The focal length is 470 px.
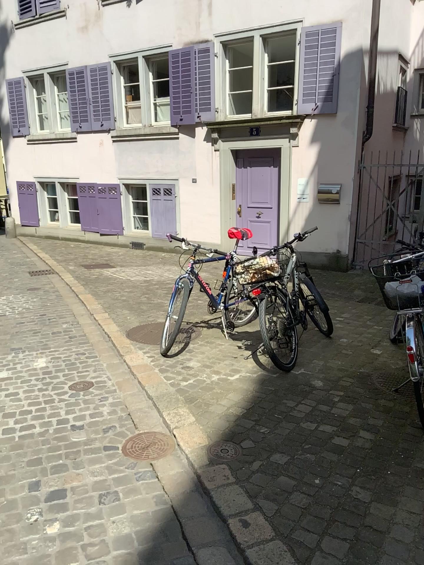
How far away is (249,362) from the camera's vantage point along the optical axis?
3.76 meters

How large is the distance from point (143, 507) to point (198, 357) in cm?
175

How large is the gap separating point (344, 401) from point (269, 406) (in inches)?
20.7

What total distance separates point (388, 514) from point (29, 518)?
1576mm

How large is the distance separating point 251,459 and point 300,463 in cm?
25

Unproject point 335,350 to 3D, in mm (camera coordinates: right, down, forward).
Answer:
(1082, 618, 4164)

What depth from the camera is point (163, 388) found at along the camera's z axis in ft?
10.8

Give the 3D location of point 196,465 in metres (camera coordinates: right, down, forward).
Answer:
(-0.08, 0.95, 2.43)

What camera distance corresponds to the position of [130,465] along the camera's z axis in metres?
2.46

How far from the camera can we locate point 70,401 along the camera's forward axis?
3188 mm

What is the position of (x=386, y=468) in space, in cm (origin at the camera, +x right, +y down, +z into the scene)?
(88, 95, 241)

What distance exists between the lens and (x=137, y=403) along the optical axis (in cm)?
312

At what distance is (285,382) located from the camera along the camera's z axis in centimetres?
343

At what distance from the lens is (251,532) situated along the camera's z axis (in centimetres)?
193

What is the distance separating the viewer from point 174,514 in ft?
6.88

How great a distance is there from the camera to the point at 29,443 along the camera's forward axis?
2.68 metres
